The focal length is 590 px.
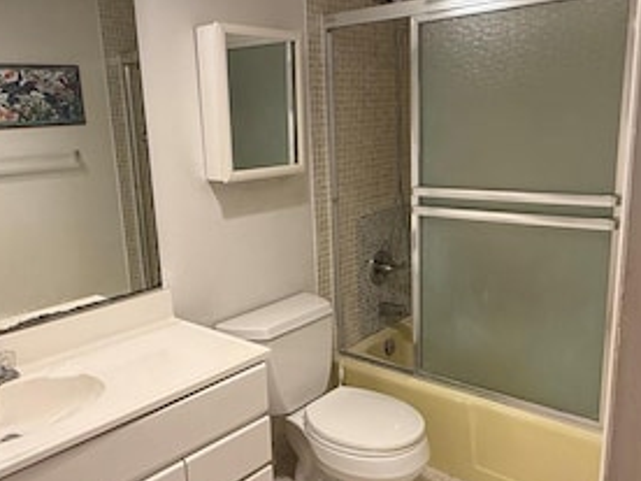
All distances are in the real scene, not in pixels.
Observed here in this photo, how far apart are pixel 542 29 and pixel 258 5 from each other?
0.97 meters

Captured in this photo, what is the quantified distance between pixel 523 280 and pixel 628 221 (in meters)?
1.72

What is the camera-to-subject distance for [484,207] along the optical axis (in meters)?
2.18

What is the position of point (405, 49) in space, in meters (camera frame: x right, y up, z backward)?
(0.37, 0.83, -2.60)

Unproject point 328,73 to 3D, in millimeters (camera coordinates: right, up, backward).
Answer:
(29, 685, -2442)

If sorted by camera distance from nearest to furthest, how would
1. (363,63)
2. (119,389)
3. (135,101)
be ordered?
(119,389) < (135,101) < (363,63)

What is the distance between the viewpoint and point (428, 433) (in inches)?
93.9

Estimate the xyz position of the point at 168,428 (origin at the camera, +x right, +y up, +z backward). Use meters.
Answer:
(-0.38, -0.47, -1.44)

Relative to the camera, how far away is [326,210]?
253 centimetres

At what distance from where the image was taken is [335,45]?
2452mm

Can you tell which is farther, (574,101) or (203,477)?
(574,101)

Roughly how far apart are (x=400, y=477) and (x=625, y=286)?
1.54m

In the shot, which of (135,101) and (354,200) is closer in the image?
(135,101)

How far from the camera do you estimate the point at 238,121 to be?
2.11m

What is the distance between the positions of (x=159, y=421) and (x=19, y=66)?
1.03 m

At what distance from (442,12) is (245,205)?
0.99 m

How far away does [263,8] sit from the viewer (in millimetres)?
2160

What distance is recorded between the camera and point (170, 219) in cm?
196

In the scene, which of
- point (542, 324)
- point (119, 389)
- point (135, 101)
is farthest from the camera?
point (542, 324)

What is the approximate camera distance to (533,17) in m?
1.95

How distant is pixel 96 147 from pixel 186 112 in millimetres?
341

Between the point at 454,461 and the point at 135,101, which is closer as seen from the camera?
the point at 135,101

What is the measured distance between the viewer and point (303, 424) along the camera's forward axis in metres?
2.08
